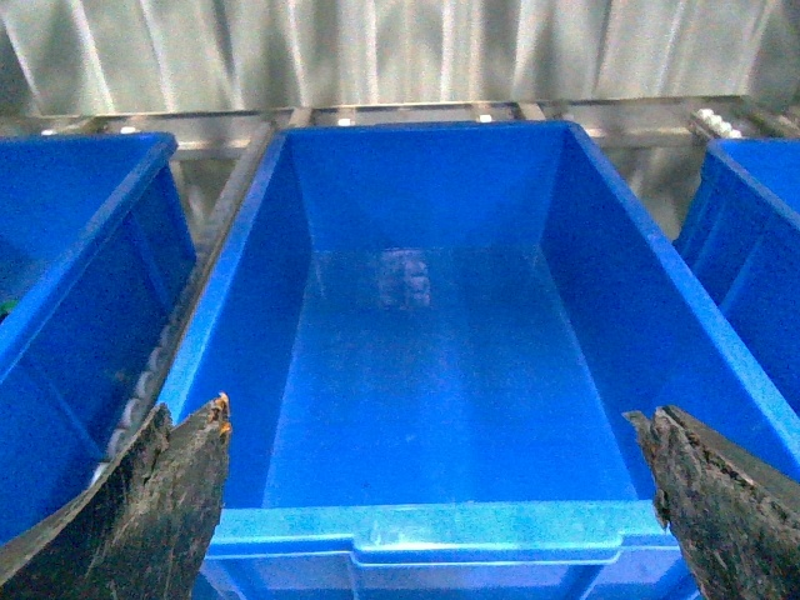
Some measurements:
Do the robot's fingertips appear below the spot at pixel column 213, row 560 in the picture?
No.

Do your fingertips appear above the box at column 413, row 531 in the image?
Yes.

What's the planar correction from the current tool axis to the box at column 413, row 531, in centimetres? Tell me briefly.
Move the gripper 0.2 cm left and 13.0 cm down.

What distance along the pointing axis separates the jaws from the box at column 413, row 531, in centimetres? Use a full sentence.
Depth-wise, along the approach, the box at column 413, row 531 lies in front of the fingers by 6.7 cm.

